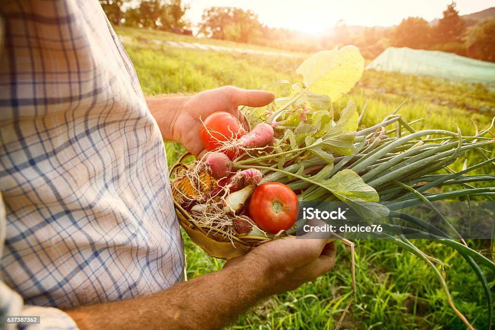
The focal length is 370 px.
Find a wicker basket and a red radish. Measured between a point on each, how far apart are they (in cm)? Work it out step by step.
Wicker basket: pixel (207, 233), depth ≈ 50.3 cm
Red radish: pixel (239, 180), depth ≈ 52.8 cm
Gap across the image ≈ 8.3 cm
Depth gap = 52.8 - 50.3 = 2.5 cm
Distance = √(gap across the image² + depth gap²) = √(8.3² + 2.5²) = 8.7 cm
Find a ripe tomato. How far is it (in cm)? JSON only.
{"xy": [273, 207], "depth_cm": 50.3}
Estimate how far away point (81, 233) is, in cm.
34.3
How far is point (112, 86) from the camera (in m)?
0.34
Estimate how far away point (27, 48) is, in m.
0.29
